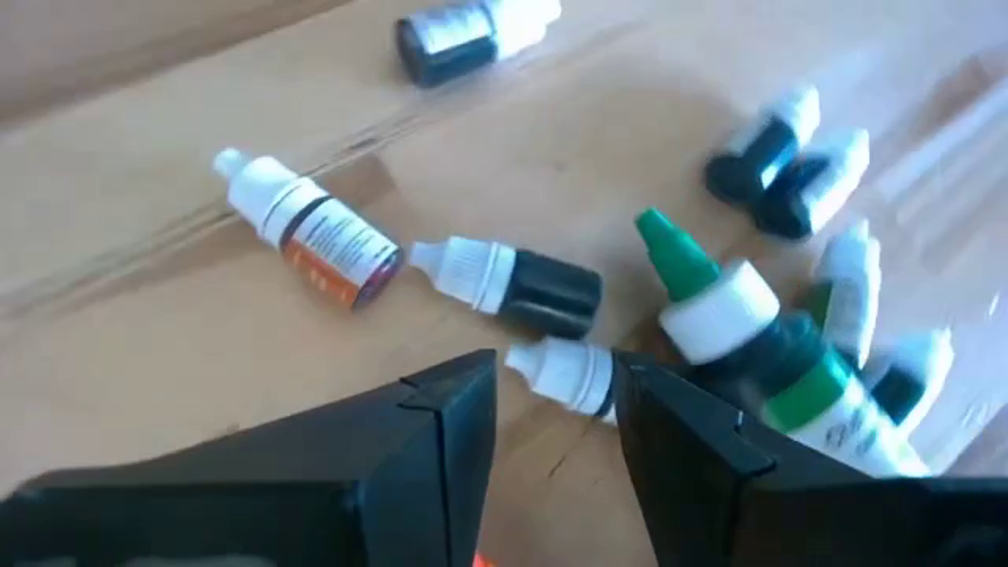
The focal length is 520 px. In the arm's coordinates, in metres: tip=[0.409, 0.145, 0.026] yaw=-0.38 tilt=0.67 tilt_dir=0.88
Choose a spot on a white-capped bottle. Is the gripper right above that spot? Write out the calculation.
White-capped bottle: at (569, 375)
Spot straight below the gripper: (541, 380)
Offset right in the picture ~ 0.007 m
Offset up in the picture ~ 0.002 m
Picture right, in the arm's axes = (cos(yaw), sin(yaw)) = (cos(-0.38), sin(-0.38)) = (0.929, -0.371)
Picture up, in the arm's axes = (-sin(yaw), cos(yaw)) = (0.371, 0.929)
Move = offset right * picture right + offset up * picture up = 0.007 * (0.929, -0.371) + 0.002 * (0.371, 0.929) = (0.007, -0.001) m
Goal = tip + move = (0.409, 0.145) + (0.007, -0.001) = (0.416, 0.144) m
Length of the move = sqrt(0.007**2 + (-0.001)**2) = 0.007 m
Lined up (within 0.02 m)? 0.007 < 0.02, so yes
